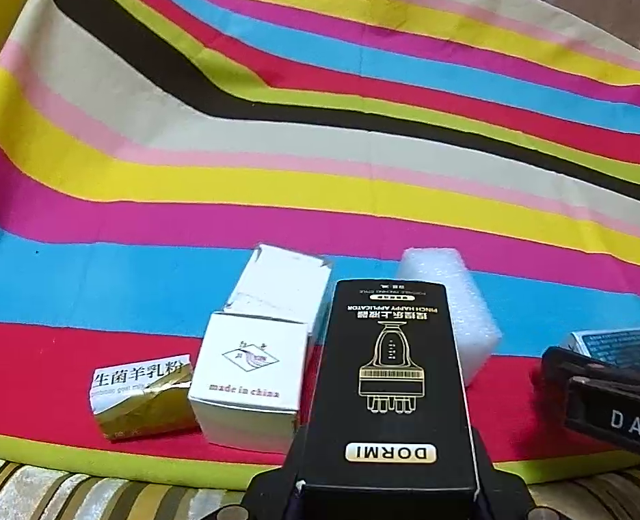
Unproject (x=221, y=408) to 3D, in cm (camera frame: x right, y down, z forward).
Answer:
(-3.6, 5.0, 13.8)

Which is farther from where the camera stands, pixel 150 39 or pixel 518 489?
pixel 150 39

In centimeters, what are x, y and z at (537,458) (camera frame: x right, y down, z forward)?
(10.0, 9.2, 16.2)

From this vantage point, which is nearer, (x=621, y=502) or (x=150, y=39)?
(x=621, y=502)

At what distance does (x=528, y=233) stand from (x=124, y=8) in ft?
1.304

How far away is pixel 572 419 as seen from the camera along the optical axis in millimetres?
120

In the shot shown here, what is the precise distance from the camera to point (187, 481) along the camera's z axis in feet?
0.482

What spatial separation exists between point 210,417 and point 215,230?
139 millimetres

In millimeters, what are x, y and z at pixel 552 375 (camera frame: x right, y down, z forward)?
(108, 52, 170)

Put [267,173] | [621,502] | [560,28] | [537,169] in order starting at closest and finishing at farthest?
1. [621,502]
2. [267,173]
3. [537,169]
4. [560,28]

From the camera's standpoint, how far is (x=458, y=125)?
42.1 centimetres

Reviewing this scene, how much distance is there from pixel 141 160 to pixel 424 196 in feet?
0.716

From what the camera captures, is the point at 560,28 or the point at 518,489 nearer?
the point at 518,489

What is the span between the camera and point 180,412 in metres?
0.155

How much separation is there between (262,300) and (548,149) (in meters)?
0.403

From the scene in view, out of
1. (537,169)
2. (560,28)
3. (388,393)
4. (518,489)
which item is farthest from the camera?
(560,28)

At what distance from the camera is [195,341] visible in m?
0.200

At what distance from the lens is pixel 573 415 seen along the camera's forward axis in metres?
0.120

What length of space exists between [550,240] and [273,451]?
259 mm

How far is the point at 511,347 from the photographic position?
21.6 cm

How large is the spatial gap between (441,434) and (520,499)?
0.95 inches

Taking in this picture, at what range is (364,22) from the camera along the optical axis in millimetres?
509

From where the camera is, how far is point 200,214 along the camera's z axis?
268 millimetres
